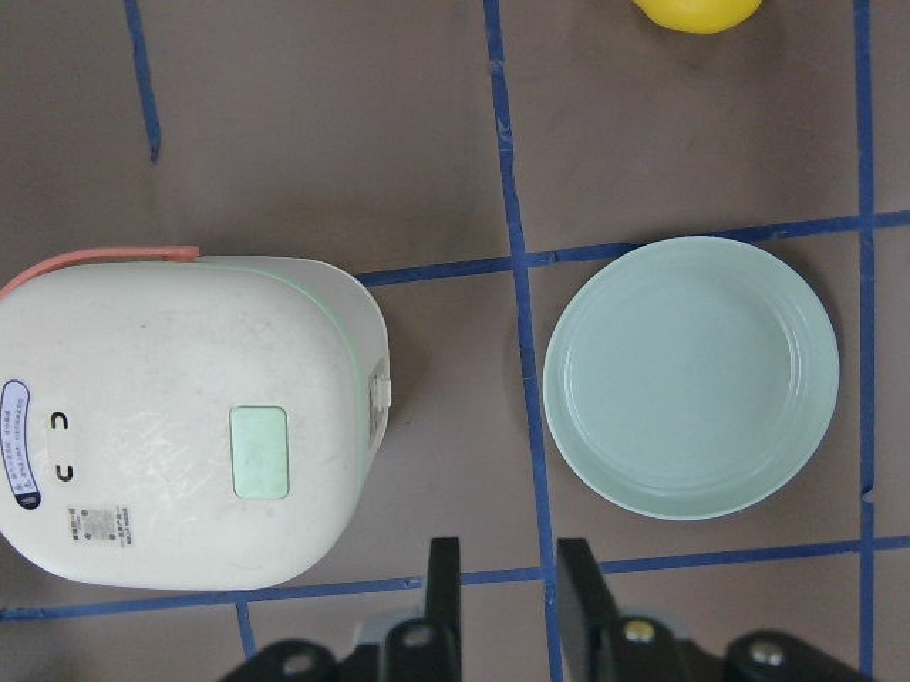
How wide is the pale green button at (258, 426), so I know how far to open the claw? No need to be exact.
Around 25 millimeters.
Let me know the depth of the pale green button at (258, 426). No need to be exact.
Around 301 millimeters.
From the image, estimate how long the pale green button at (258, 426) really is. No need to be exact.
Around 44 millimeters.
